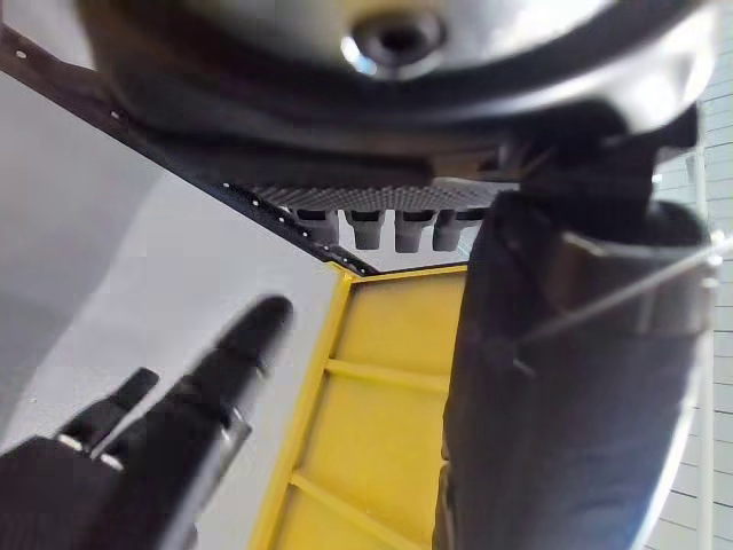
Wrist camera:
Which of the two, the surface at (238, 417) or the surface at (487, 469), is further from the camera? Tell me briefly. Looks like the surface at (238, 417).
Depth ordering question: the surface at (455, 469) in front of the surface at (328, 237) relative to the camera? Yes.
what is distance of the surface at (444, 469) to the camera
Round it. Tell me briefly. Close to 8 cm.
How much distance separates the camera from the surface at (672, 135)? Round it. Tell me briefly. Estimated at 5 cm.
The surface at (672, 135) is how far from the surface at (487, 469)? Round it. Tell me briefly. About 6 cm, straight-line.
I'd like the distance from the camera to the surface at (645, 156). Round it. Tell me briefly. 5 cm.
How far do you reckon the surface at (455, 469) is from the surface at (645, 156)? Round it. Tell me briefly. Best guess: 7 cm.
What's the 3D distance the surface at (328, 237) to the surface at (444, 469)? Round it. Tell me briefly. Just about 8 cm.
